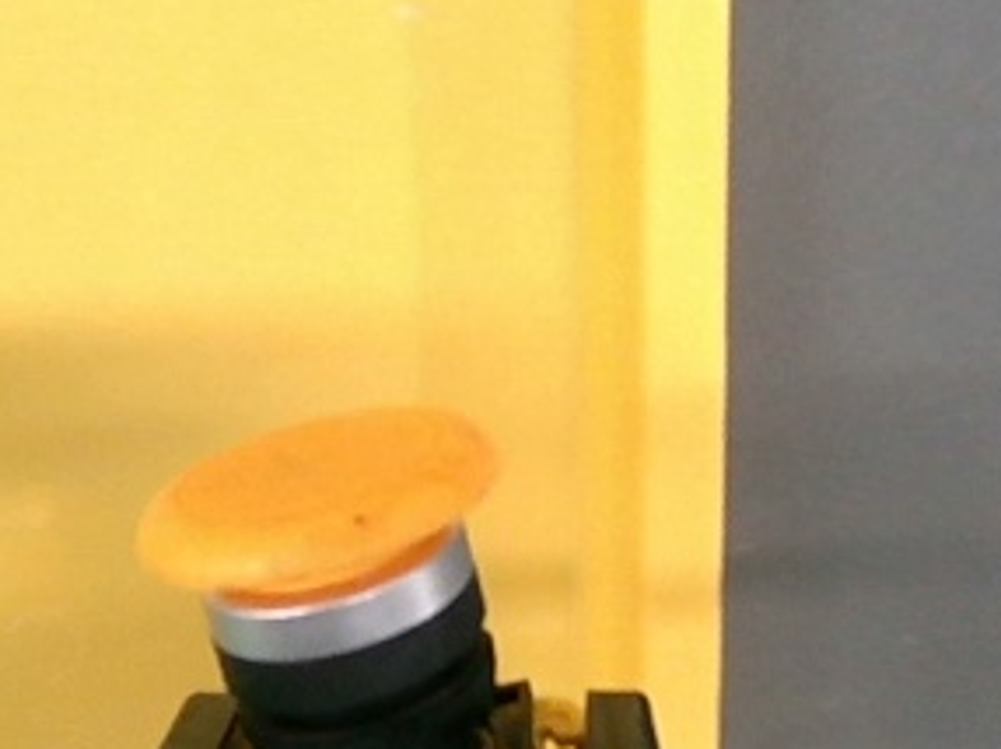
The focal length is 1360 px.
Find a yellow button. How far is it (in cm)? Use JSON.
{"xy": [320, 505], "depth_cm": 14.2}
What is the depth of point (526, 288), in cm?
25.9
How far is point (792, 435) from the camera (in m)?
0.271
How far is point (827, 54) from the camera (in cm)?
25.3
